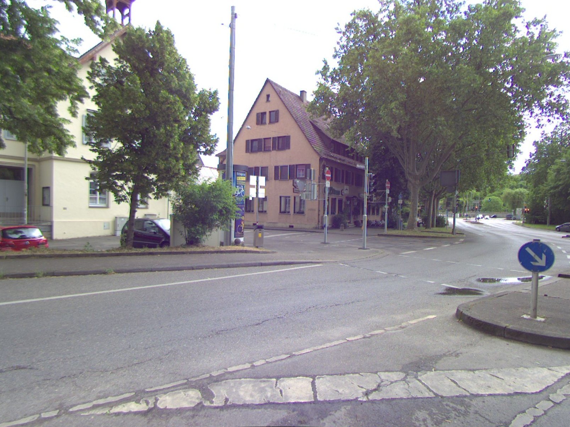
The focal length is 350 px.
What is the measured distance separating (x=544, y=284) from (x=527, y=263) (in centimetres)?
392

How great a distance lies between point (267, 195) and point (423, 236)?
16.2 m

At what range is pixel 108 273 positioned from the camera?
7.77 metres

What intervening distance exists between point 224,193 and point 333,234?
1355 cm

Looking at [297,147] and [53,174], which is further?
[297,147]

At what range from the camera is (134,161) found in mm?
10809

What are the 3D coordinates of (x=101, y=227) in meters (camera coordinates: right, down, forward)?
(-11.73, 0.85, 22.24)

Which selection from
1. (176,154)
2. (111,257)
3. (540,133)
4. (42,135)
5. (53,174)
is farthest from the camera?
(540,133)

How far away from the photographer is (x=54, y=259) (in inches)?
335

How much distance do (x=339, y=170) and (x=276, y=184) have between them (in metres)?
6.95

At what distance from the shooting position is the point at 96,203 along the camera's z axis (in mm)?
22170

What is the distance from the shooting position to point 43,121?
1259 cm

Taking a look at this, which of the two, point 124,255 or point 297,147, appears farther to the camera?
point 297,147

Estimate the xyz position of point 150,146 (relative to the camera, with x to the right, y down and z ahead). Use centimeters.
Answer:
(-390, -187, 1013)

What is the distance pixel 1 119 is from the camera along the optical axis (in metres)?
13.0

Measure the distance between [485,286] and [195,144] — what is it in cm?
909

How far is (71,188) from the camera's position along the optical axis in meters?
20.9

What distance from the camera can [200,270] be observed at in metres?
8.61

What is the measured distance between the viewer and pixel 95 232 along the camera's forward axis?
72.0ft

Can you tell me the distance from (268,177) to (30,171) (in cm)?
1973

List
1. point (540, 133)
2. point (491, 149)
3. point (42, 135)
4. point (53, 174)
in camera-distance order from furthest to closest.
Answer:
point (540, 133) > point (491, 149) > point (53, 174) > point (42, 135)

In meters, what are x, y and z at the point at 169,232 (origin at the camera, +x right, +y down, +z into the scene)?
(-4.47, 0.71, 13.50)

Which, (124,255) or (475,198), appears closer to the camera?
(124,255)
